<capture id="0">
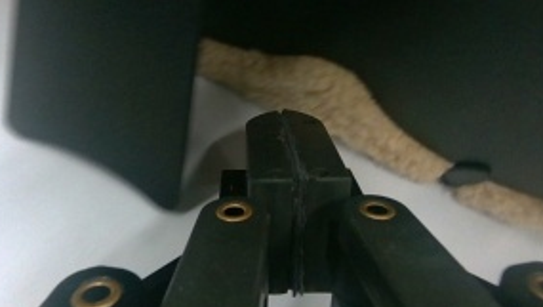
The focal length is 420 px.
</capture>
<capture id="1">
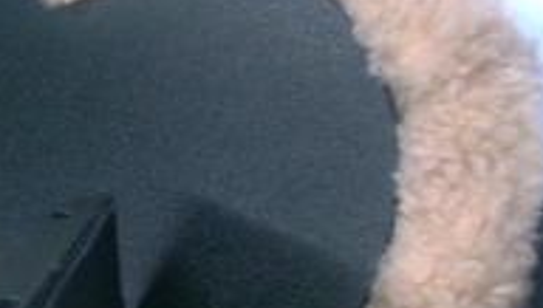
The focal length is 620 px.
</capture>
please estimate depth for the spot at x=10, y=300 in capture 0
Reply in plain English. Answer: Its depth is about 0.118m.
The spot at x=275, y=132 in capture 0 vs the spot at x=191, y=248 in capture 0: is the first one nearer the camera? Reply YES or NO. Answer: NO
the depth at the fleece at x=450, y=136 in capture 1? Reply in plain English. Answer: It's roughly 0.084m from the lens.
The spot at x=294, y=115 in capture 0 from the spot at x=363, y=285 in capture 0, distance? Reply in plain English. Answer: Roughly 0.065m in a straight line.
